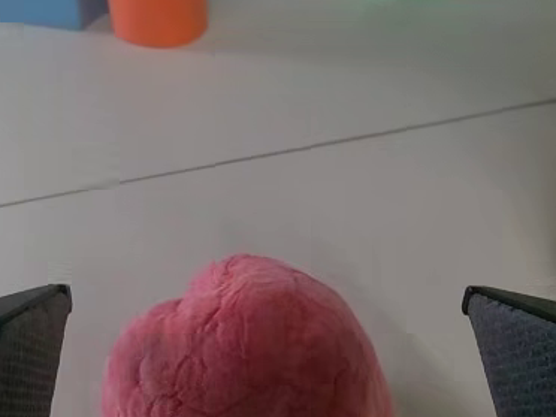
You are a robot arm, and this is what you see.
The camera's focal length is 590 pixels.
What's the range from the camera to the pink fruit located at [250, 404] (cm)? Round it. Say it as you would aloud.
Eleven centimetres
What's the camera-distance offset of the point at [48, 36] beyond the point at [36, 298] (cm)? Round it. Say it as you would aloud.
Twenty-one centimetres
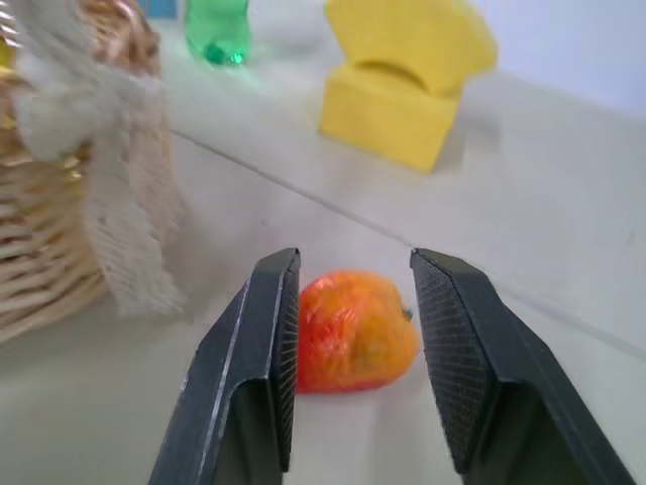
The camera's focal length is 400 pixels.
What's the range from the camera to the basket located at [45, 277] (cm)? Round it. Say it as you would aloud.
Fourteen centimetres
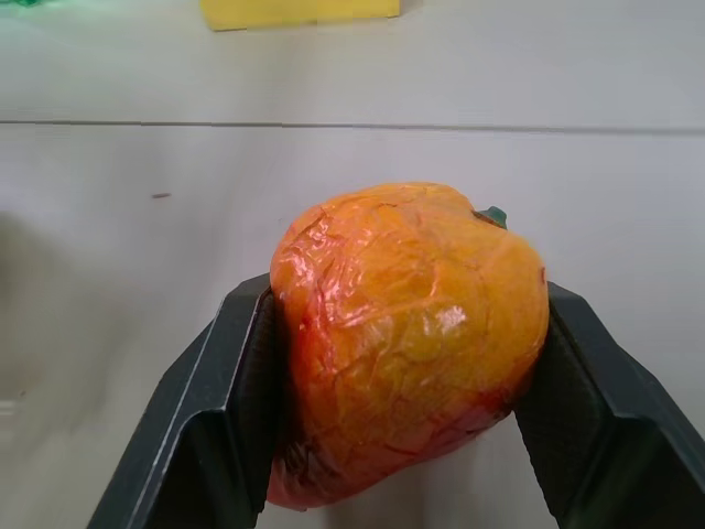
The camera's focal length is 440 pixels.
What's the range from the camera to the point at [285, 486] (cm)? Round it. Say it as you would aloud.
Eight centimetres
